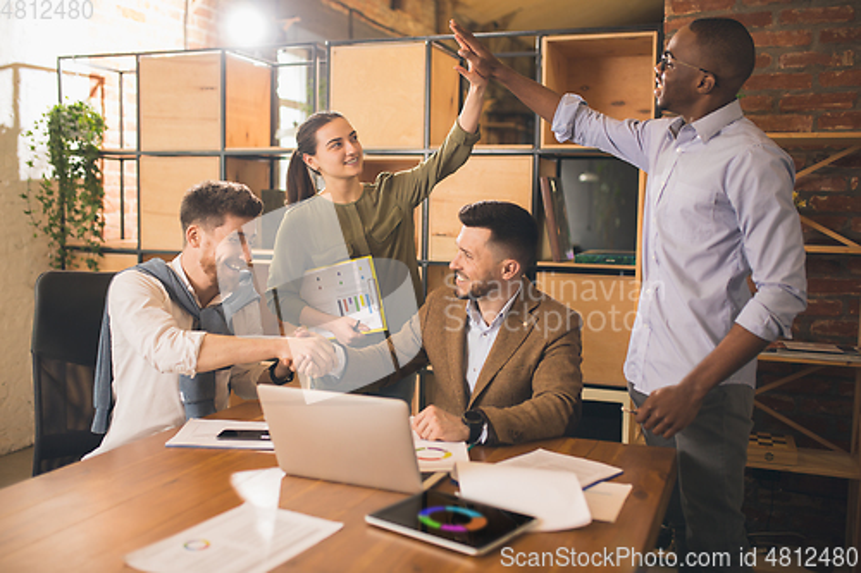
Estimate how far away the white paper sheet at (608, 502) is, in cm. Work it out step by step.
Opposite edges: (583, 492), (630, 491)
Actual span ≈ 7.9 cm
Span in pixels = sqrt((630 - 583)^2 + (492 - 491)^2) = 47 px
Focal length ≈ 670 px
Depth = focal length * actual span / span in pixels = 670 * 7.9 / 47 = 112.6 cm
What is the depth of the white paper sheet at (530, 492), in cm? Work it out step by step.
Opposite edges: (459, 491), (587, 505)
Actual span ≈ 21.2 cm
Span in pixels = sqrt((587 - 459)^2 + (505 - 491)^2) = 129 px
Depth = focal length * actual span / span in pixels = 670 * 21.2 / 129 = 110.1 cm
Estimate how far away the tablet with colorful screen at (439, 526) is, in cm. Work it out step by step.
Opposite edges: (365, 518), (534, 520)
Actual span ≈ 25.6 cm
Span in pixels = sqrt((534 - 365)^2 + (520 - 518)^2) = 169 px
Depth = focal length * actual span / span in pixels = 670 * 25.6 / 169 = 101.5 cm
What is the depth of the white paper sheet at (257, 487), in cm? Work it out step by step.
Opposite edges: (231, 476), (284, 475)
Actual span ≈ 9.5 cm
Span in pixels = sqrt((284 - 231)^2 + (476 - 475)^2) = 53 px
Depth = focal length * actual span / span in pixels = 670 * 9.5 / 53 = 120.1 cm
